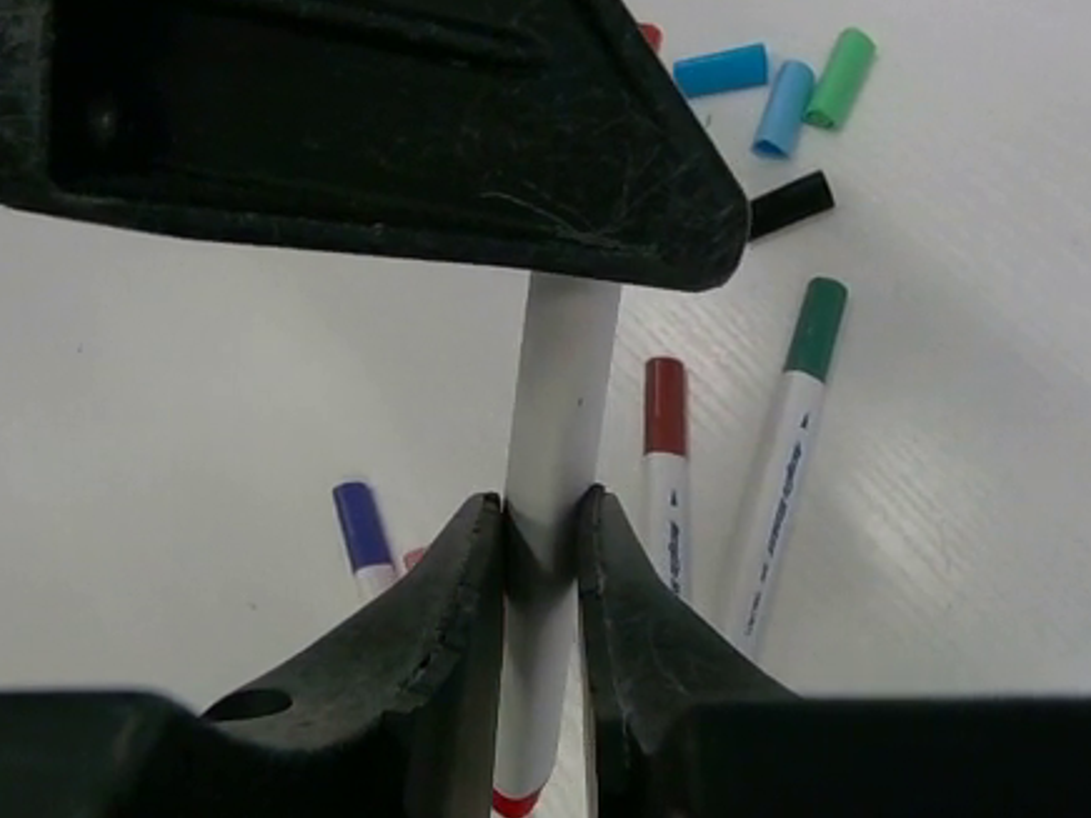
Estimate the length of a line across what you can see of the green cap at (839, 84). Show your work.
Physical size ≈ 3.3 cm
Opposite edges: (819, 125), (865, 34)
Size in the image = √((865 − 819)² + (125 − 34)²) = 102 px
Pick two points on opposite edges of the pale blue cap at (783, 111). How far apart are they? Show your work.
Physical size ≈ 3.3 cm
Opposite edges: (770, 156), (800, 61)
Size in the image = √((800 − 770)² + (156 − 61)²) = 100 px
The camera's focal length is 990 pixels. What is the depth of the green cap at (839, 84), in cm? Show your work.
Depth = focal length × physical size ÷ size in the image = 990 × 3.3 ÷ 102 = 32.0 cm
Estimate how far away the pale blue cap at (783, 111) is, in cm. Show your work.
Depth = focal length × physical size ÷ size in the image = 990 × 3.3 ÷ 100 = 32.7 cm
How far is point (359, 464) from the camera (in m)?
0.335
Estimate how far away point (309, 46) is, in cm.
9.9
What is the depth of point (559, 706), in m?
0.159
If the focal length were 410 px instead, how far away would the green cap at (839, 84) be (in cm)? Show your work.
Depth = focal length × physical size ÷ size in the image = 410 × 3.3 ÷ 102 = 13.3 cm
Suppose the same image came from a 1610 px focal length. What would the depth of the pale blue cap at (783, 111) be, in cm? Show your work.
Depth = focal length × physical size ÷ size in the image = 1610 × 3.3 ÷ 100 = 53.1 cm
